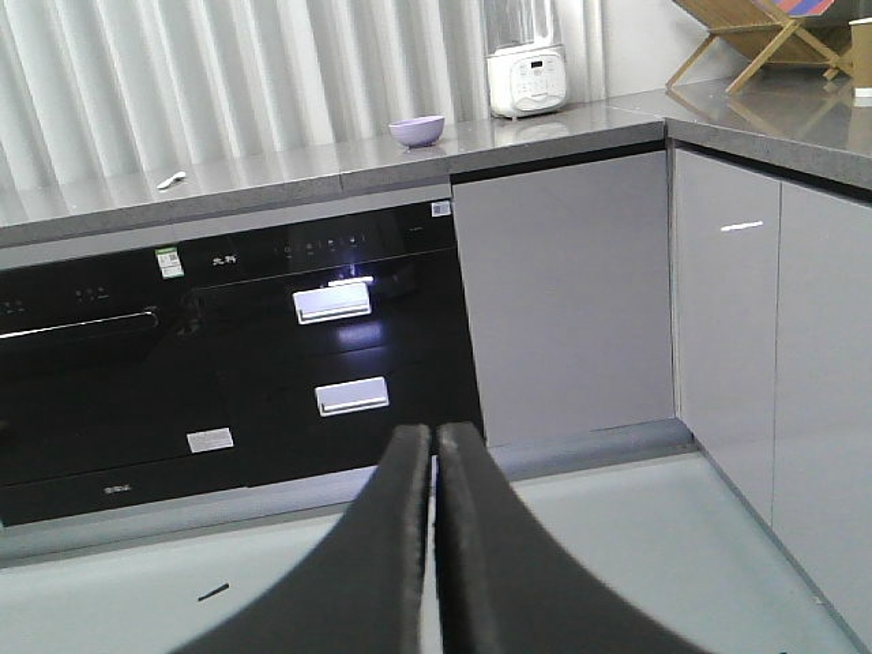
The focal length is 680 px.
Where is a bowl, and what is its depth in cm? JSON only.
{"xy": [417, 131], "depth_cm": 156.4}
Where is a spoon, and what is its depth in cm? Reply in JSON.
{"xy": [170, 179], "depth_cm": 166.5}
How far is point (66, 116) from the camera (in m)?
1.994
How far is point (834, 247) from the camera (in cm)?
93.1
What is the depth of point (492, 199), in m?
1.459
